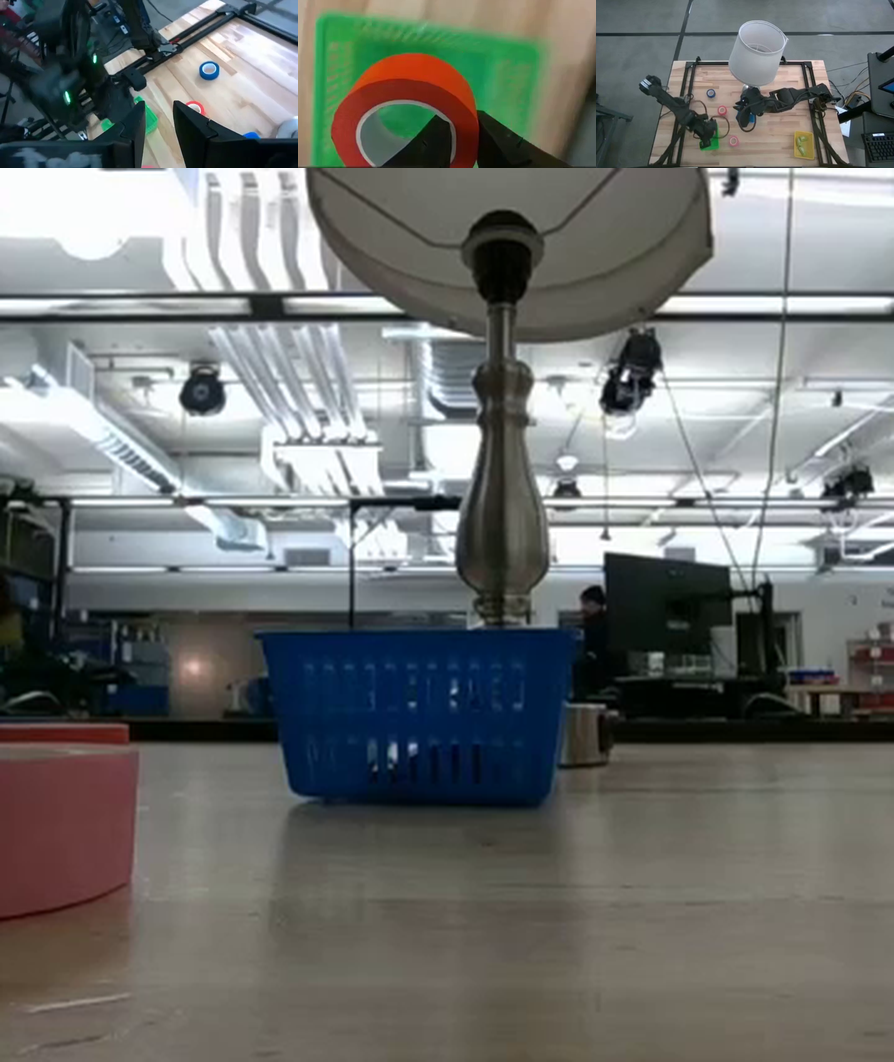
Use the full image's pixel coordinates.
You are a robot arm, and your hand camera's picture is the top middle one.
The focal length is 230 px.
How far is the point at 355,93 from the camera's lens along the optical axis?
0.084m

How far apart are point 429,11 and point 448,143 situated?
18.3 centimetres

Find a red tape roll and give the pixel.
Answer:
(401, 103)

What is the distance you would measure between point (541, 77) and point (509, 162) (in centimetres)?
25.9

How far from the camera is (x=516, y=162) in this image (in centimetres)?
6.1

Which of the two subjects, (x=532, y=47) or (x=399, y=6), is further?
(x=532, y=47)

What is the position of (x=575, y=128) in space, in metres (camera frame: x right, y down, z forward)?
(0.184, 0.065, 0.331)

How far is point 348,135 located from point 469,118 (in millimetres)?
49

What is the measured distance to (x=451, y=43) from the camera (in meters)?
0.239

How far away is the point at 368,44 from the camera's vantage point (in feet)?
0.687

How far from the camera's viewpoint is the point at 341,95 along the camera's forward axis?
0.205 m

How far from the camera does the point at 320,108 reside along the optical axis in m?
0.168

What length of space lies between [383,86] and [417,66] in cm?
1.7

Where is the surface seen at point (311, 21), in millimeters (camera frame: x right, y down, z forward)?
(-121, -56, 198)

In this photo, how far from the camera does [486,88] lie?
26.8 cm

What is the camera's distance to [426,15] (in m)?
0.233

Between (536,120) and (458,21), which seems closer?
(458,21)

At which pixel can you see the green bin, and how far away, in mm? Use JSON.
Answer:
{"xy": [509, 72], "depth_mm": 276}

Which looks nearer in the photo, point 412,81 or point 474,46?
point 412,81
